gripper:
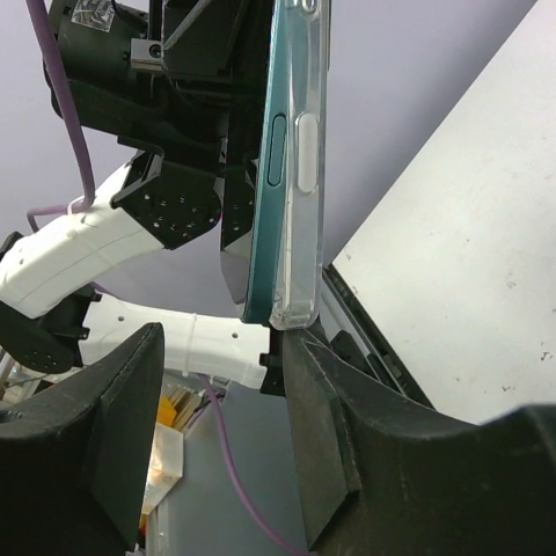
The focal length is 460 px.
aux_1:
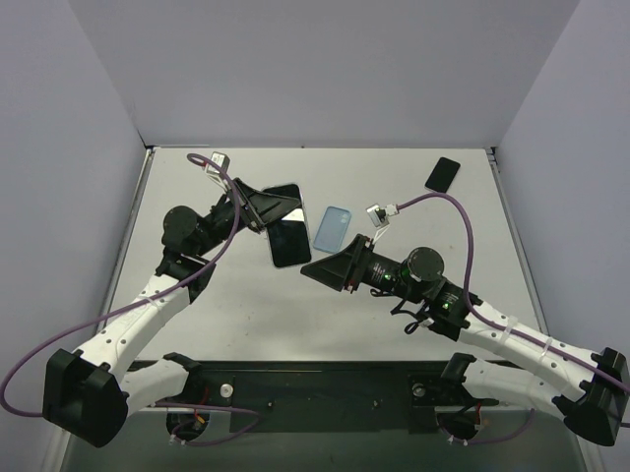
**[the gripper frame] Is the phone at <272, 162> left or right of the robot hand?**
Right

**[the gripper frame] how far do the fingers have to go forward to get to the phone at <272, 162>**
1.1 cm

